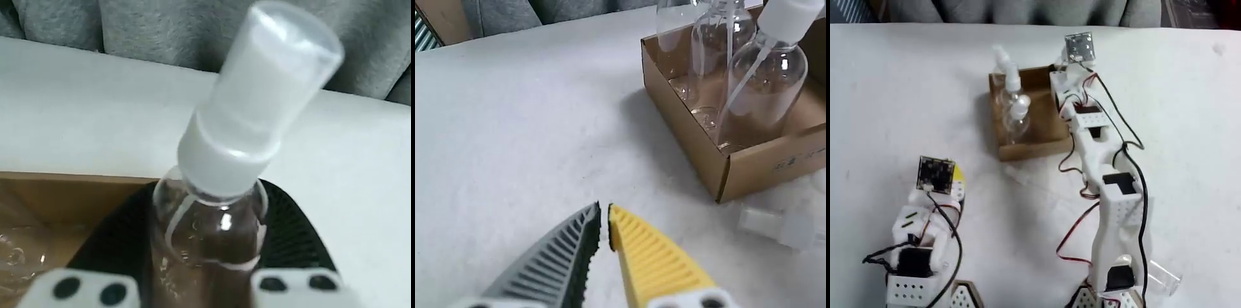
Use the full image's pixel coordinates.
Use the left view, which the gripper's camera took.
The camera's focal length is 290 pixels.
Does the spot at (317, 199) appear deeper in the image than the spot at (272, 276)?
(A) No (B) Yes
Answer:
(B) Yes
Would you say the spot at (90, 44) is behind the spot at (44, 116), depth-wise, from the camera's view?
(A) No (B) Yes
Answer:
(B) Yes
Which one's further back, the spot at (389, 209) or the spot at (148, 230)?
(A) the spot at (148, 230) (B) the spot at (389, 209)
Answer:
(B) the spot at (389, 209)
